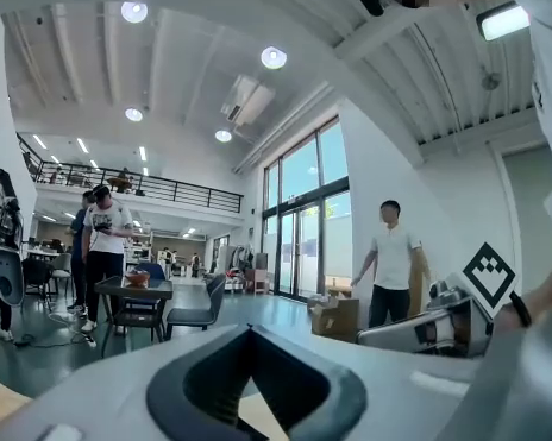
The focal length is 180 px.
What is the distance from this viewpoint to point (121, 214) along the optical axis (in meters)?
1.49

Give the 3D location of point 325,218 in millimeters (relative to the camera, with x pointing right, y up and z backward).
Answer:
(1102, 59, -4025)

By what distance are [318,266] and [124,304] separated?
140.71 inches

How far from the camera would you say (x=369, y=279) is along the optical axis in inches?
101.81

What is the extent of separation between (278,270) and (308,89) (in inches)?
192.89

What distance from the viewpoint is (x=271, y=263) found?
5286 millimetres

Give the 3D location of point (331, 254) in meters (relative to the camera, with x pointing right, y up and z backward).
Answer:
(1.174, -0.713, -3.736)

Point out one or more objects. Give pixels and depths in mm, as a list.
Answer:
- table (133, 291): 1013 mm

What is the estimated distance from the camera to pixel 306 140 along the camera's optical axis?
482.5 centimetres

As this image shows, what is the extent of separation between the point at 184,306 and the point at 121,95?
696.7 centimetres

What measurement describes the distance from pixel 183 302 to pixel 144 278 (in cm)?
231.8

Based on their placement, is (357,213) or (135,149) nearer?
(357,213)

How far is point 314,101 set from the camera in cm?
402.9

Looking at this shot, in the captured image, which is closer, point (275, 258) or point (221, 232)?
point (275, 258)

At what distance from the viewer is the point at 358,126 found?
126.85 inches

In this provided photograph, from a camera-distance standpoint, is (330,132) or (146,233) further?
(146,233)

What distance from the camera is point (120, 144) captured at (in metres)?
4.83

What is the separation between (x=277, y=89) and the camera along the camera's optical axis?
4472mm
